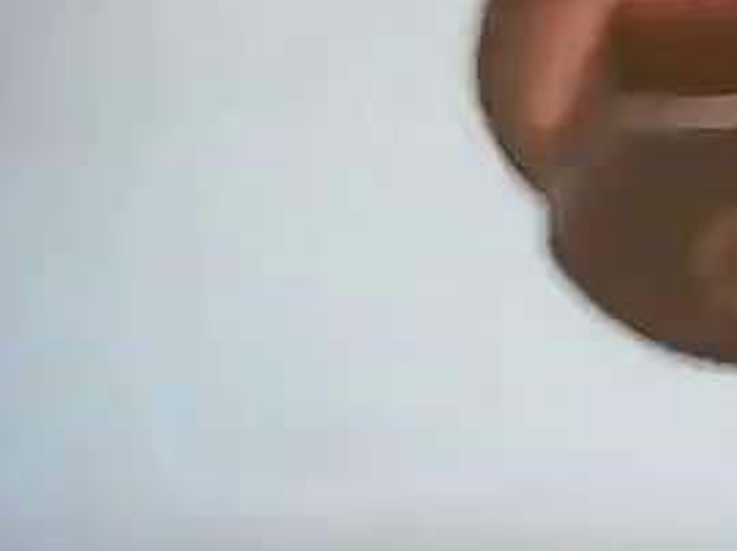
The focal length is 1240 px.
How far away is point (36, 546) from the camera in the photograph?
1.065 ft

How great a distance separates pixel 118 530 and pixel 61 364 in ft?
0.15

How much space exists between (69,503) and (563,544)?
12.9 centimetres

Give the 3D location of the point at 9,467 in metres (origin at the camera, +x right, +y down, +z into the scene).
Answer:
(-0.092, 0.049, 0.328)

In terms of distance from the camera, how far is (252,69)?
34.6 centimetres

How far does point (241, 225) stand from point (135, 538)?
0.09 meters

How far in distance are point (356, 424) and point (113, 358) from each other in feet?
0.22

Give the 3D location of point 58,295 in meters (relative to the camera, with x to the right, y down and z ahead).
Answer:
(-0.082, 0.005, 0.336)

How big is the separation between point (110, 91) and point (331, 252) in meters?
0.08

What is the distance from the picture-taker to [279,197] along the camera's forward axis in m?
0.34

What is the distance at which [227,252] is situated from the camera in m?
0.34

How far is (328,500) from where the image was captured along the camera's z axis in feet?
1.08

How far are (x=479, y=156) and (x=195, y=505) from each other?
0.399 feet

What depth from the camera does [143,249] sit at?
339 mm

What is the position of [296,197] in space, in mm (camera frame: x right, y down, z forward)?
(-20, -21, 343)

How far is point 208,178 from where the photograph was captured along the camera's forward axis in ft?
1.12

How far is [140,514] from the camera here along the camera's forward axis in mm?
327

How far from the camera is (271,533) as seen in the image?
0.33 m
